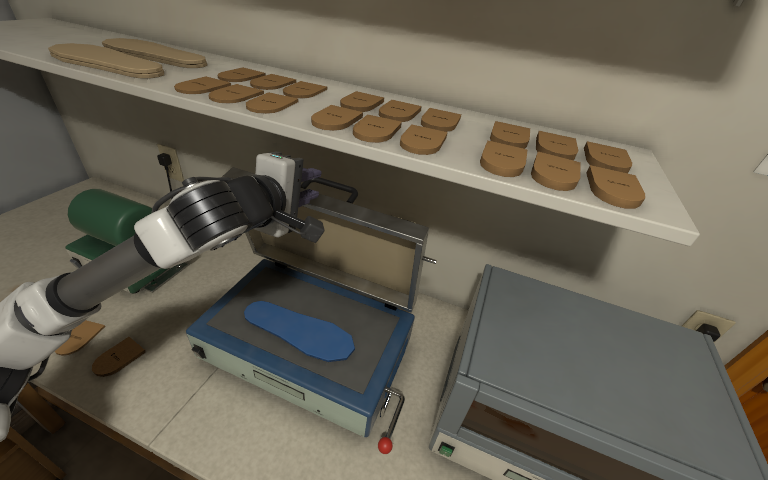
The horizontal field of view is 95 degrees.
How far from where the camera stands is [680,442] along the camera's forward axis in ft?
1.59

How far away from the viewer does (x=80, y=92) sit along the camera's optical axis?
42.92 inches

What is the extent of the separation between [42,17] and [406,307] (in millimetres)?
1277

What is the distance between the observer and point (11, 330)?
39.2 centimetres

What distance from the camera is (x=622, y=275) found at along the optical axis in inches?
29.80

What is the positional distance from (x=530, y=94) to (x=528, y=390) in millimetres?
502

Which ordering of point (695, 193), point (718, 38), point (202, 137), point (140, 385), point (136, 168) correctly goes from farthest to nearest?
point (136, 168), point (202, 137), point (140, 385), point (695, 193), point (718, 38)

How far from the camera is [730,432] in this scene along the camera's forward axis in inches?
19.82

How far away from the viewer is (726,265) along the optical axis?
66.9cm

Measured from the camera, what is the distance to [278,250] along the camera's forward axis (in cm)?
85.2

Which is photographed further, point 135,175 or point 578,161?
point 135,175

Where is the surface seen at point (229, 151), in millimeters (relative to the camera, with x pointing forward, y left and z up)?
(990, 434, 249)

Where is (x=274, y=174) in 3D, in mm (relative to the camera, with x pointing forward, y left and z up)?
(473, 147, 88)

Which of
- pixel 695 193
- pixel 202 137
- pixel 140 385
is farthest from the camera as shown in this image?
pixel 202 137

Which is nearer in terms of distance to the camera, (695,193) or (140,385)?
(695,193)

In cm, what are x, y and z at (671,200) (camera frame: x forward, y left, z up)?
(46.3, -37.8, 5.2)

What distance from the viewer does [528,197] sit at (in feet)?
1.49

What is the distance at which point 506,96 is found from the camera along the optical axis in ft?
2.14

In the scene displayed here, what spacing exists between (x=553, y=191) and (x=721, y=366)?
1.549 ft

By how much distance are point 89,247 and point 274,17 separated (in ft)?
2.38

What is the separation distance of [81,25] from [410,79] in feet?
3.02

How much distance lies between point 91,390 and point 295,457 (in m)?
0.44

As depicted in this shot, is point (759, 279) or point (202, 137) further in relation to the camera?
point (202, 137)
